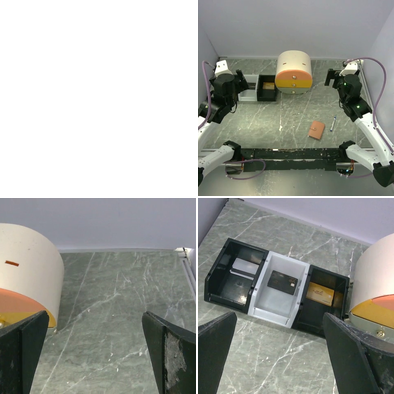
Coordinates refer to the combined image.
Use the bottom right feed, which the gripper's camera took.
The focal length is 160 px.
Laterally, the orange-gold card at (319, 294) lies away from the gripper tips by 0.10 metres to the right.
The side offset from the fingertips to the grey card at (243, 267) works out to 0.14 metres to the left.
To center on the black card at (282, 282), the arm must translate left.
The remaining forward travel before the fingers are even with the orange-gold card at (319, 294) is 0.25 metres.
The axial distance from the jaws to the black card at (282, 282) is 0.28 metres.
